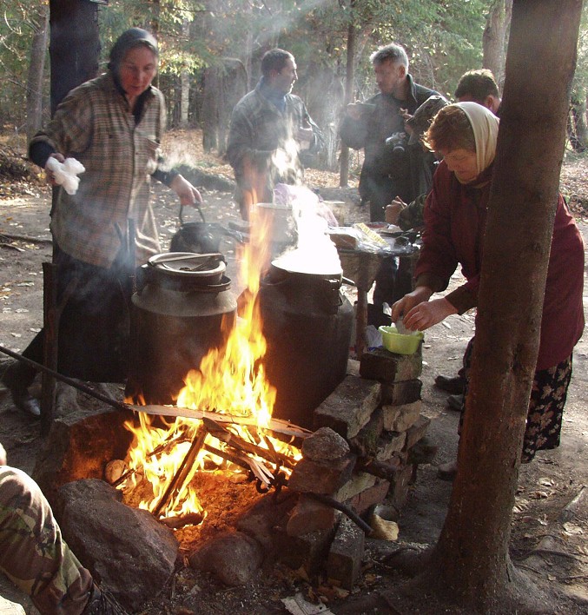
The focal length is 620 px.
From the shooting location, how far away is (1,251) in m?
9.48

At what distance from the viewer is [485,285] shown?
8.17 ft

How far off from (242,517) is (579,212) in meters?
14.3

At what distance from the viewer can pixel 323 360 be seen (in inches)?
149

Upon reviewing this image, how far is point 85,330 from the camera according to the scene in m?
4.51

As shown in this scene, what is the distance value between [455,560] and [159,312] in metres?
2.02

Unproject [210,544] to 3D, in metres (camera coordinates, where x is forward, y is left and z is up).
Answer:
(3.07, 0.41, -1.17)

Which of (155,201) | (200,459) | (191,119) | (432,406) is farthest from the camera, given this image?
(191,119)

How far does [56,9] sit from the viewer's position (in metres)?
4.60

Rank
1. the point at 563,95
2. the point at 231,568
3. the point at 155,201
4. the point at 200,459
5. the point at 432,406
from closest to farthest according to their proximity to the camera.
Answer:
the point at 563,95 → the point at 231,568 → the point at 200,459 → the point at 432,406 → the point at 155,201

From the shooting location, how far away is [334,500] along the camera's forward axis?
3104mm

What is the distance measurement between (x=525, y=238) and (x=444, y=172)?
1.50 meters

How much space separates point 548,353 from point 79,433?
8.73 ft

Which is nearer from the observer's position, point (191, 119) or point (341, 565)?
point (341, 565)

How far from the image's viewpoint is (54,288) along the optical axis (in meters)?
4.03

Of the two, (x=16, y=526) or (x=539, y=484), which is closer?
(x=16, y=526)

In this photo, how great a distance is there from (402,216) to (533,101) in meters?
3.74

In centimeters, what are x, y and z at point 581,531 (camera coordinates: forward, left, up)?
(356, -164, -128)

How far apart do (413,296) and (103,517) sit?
2081mm

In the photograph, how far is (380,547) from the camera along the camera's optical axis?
3.33 meters

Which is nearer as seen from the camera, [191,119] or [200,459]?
[200,459]

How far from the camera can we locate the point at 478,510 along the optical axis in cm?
263

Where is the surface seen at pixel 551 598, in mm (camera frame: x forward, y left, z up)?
(2814, -1164, -1315)
